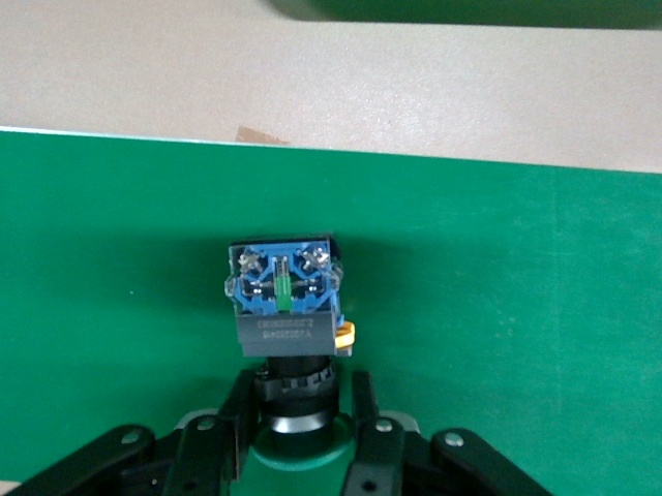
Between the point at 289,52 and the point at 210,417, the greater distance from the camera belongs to the point at 289,52.
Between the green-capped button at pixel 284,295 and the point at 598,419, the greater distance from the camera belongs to the point at 598,419.
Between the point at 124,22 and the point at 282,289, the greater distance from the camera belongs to the point at 124,22.
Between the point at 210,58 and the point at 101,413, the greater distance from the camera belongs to the point at 210,58.
